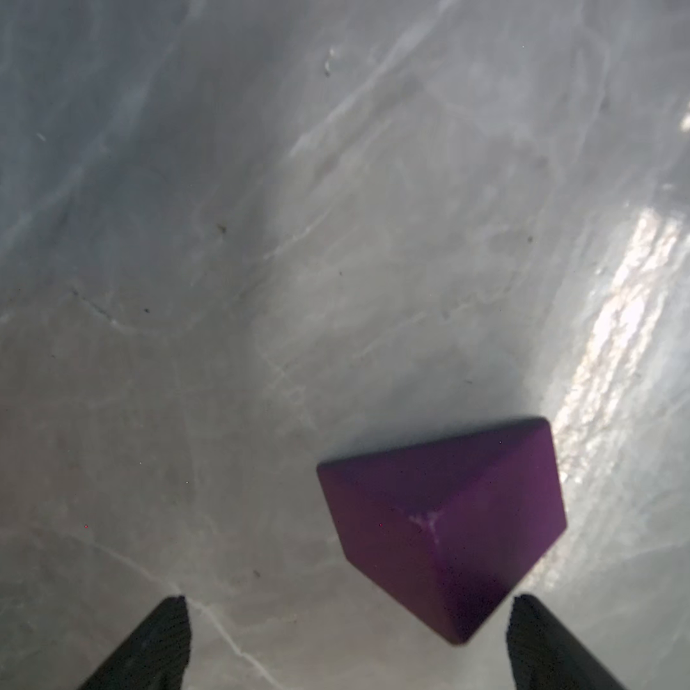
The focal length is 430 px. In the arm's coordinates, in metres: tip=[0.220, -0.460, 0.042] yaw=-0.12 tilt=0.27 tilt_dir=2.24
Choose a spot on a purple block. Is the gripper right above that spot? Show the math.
Purple block: pixel (448, 513)
Spot straight below the gripper: (358, 571)
Gap right in the image ≈ 0.020 m
Gap up in the image ≈ 0.029 m
Image right, in the arm's axes = (cos(yaw), sin(yaw)) = (cos(-0.12), sin(-0.12)) = (0.993, -0.120)
Image up, in the arm's axes = (-sin(yaw), cos(yaw)) = (0.120, 0.993)
Move = gap right * image right + gap up * image up = 0.020 * (0.993, -0.120) + 0.029 * (0.120, 0.993) = (0.023, 0.026) m
Goal = tip + move = (0.220, -0.460) + (0.023, 0.026) = (0.243, -0.434) m
Length of the move = sqrt(0.023^2 + 0.026^2) = 0.035 m
Lined up (within 0.02 m)? 0.035 >= 0.02, so no
